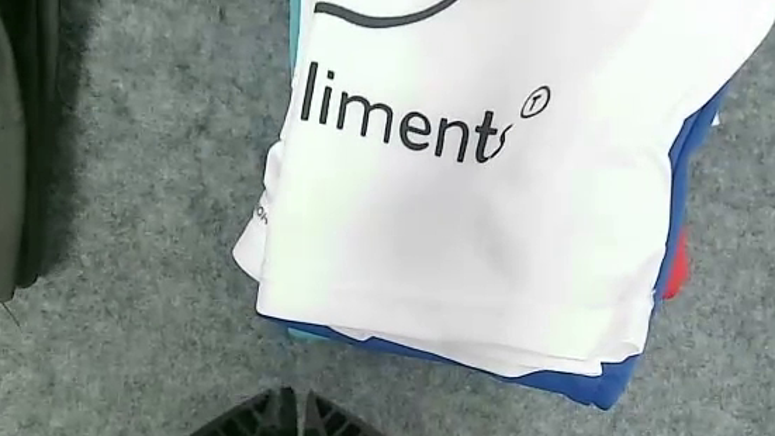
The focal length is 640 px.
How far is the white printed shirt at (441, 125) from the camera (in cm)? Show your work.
Real size ≈ 13.5 cm
Opposite edges: (291, 87), (687, 187)
Size in the image = √((687 − 291)² + (187 − 87)²) = 408 px
Distance from the camera = focal length × real size / size in the image = 640 × 13.5 / 408 = 21.2 cm
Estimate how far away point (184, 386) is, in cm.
25.9
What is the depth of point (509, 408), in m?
0.28
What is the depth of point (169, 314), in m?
0.26
